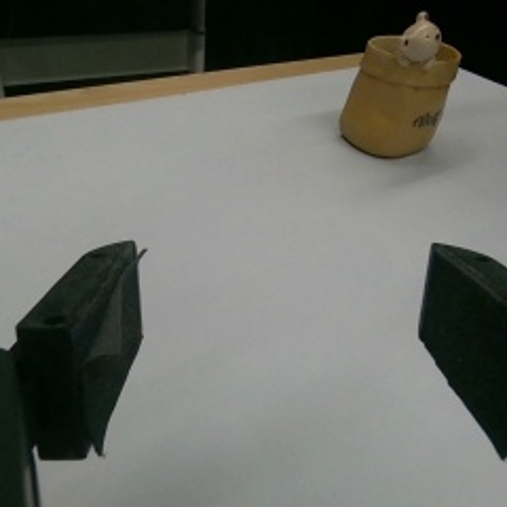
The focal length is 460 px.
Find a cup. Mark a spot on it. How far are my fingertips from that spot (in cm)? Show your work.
Where the fingertips would meet: at (276, 284), depth ≈ 11.4 cm
Cup: at (402, 100), depth ≈ 34.9 cm
Ahead = object depth − fingertip depth = 34.9 − 11.4 = 23.5 cm
Right of the fingertips ≈ 11.7 cm
Down from the fingertips ≈ -12.5 cm
Total distance = √(ahead² + right² + down²) = √(23.5² + 11.7² + (-12.5)²) = 29.1 cm
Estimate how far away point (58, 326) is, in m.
0.066
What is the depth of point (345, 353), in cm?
21.9
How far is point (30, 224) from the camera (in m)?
0.272
